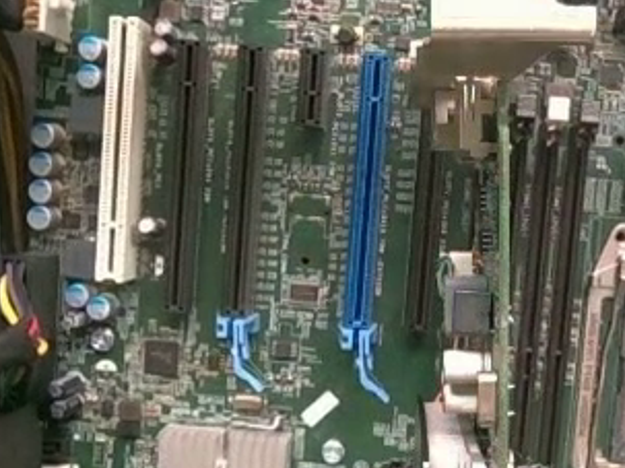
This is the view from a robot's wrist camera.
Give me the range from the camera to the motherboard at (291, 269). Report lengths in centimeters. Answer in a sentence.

I'd say 28.0 cm.

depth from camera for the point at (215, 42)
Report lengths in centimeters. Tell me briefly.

Roughly 28.0 cm.

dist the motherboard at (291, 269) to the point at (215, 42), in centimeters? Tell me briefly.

Roughly 8.0 cm in a straight line.

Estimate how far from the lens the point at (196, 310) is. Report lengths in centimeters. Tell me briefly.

28.5 cm.

